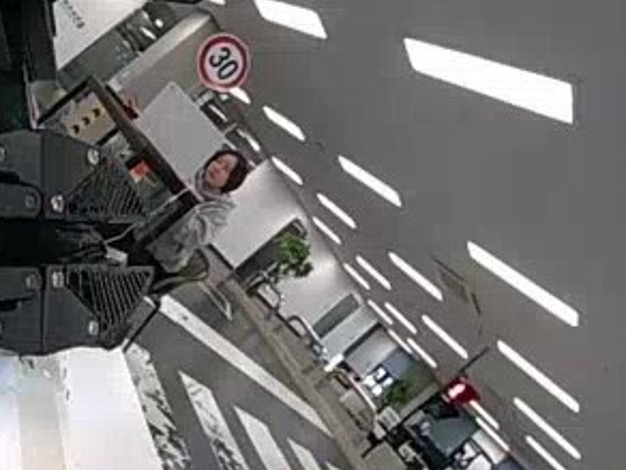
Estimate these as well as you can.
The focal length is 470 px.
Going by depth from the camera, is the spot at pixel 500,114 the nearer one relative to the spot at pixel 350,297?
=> Yes.
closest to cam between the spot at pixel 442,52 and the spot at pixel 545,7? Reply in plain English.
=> The spot at pixel 545,7 is nearer the lens.
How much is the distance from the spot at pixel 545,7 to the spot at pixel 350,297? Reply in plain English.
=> approx 712 centimeters
